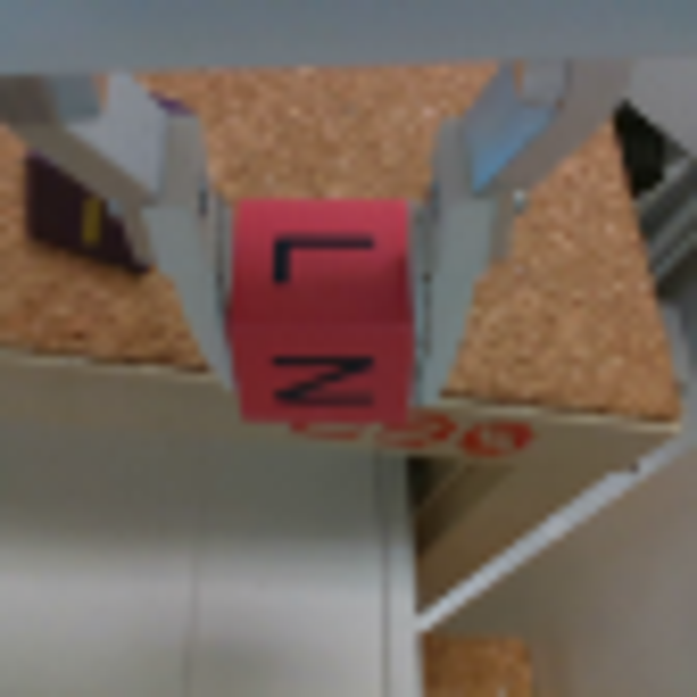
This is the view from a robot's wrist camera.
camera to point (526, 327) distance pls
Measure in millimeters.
285mm.
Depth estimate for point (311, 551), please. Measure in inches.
13.3in.
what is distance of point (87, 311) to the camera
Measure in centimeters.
24.1cm.
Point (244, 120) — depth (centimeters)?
29.8cm.
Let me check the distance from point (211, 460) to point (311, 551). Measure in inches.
2.1in.
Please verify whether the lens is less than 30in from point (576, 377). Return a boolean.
True
